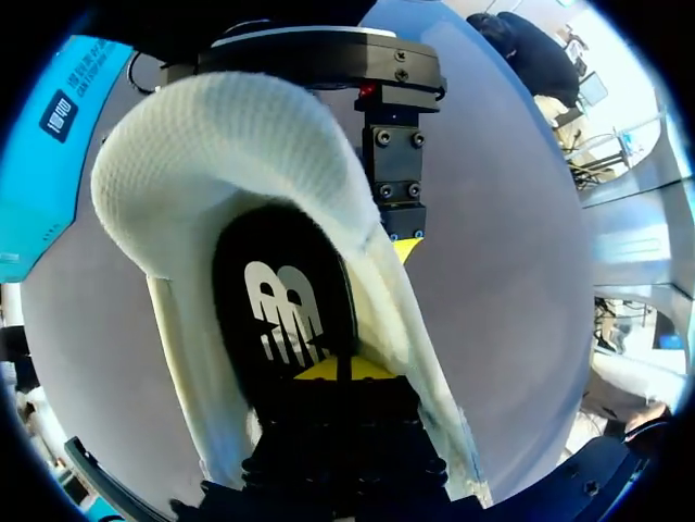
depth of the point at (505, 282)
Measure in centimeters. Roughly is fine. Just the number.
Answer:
16
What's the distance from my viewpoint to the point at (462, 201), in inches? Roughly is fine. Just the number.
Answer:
6
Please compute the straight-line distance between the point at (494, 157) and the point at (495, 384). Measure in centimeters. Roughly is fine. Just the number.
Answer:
21
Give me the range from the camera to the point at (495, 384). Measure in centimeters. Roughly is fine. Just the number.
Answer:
16
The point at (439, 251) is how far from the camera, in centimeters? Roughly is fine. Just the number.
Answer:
15
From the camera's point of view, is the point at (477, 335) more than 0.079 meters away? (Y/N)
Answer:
Y.
